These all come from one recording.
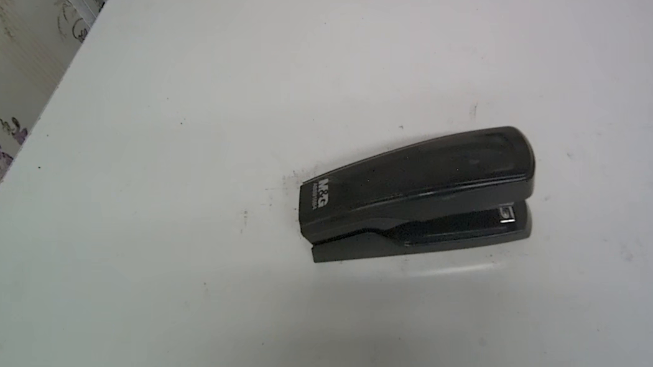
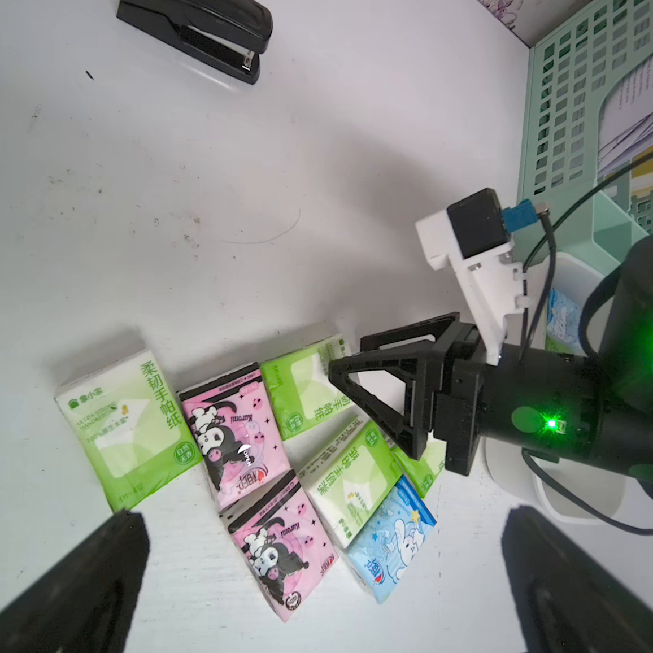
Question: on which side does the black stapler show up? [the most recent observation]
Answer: Left

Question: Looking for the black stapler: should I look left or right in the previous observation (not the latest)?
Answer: Right

